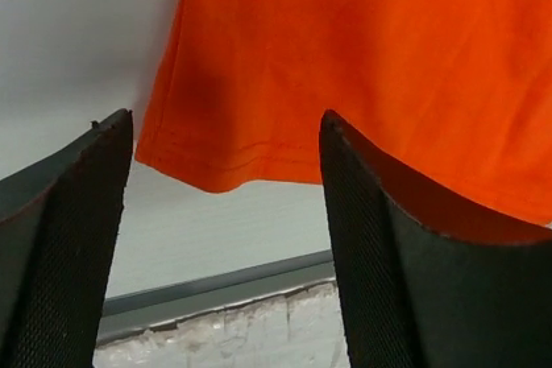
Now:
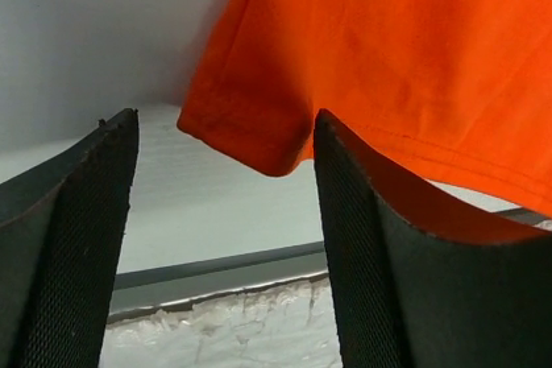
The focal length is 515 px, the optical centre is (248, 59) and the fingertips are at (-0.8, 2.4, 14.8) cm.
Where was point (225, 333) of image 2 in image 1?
[210, 349]
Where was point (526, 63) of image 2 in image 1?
[445, 82]
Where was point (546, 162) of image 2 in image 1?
[490, 169]
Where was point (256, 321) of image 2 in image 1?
[237, 336]
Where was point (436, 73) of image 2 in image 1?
[360, 96]
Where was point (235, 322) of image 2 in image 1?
[218, 338]
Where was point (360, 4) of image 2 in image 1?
[278, 46]
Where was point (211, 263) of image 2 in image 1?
[190, 285]
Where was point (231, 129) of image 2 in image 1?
[184, 159]
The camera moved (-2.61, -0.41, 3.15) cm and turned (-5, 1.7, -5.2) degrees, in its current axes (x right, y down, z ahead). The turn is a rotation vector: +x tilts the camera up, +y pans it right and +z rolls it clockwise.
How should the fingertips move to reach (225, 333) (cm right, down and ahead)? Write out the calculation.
Match in image 1: (210, 349)
Lens distortion: small
With the camera's turn undone = (210, 349) rotated by (5, -1.7, 5.2) degrees = (173, 288)
Disparity in x = 173 - 225 = -52 px
Pixels from centre = 173 - 248 = -75 px
Depth = (focal length · move right - pixels from centre · move ahead) / disparity = (515 · (-2.61) - (-75) · 3.15) / (-52) = (-1344.15 - (-236.25)) / (-52) = -1107.9 / (-52) = 21.3 cm
Right of the camera = (x - centre x) · depth / focal length = (225 - 248) · 21.3 / 515 = -1.0 cm
Down from the camera = (y - centre y) · depth / focal length = (333 - 59) · 21.3 / 515 = 11.3 cm
From the fingertips = (right, down, depth) - fingertips = (-1.0, 11.3, 21.3) - (-0.8, 2.4, 14.8) = (-0.2, 8.9, 6.5) cm
Is that point where the fingertips would close? no
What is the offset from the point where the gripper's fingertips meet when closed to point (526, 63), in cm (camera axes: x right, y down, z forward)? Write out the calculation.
Match in image 1: (445, 82)
Lens distortion: small
With the camera's turn undone = (445, 82) rotated by (5, -1.7, 5.2) degrees = (427, 54)
Disparity in x = 427 - 526 = -99 px
Pixels from centre = 427 - 248 = 179 px
Depth = (focal length · move right - pixels from centre · move ahead) / disparity = (515 · (-2.61) - 179 · 3.15) / (-99) = (-1344.15 - 563.85) / (-99) = -1908 / (-99) = 19.3 cm
Right of the camera = (x - centre x) · depth / focal length = (526 - 248) · 19.3 / 515 = 10.4 cm
Down from the camera = (y - centre y) · depth / focal length = (63 - 59) · 19.3 / 515 = 0.1 cm
From the fingertips = (right, down, depth) - fingertips = (10.4, 0.1, 19.3) - (-0.8, 2.4, 14.8) = (11.2, -2.3, 4.5) cm
Is that point where the fingertips would close? no
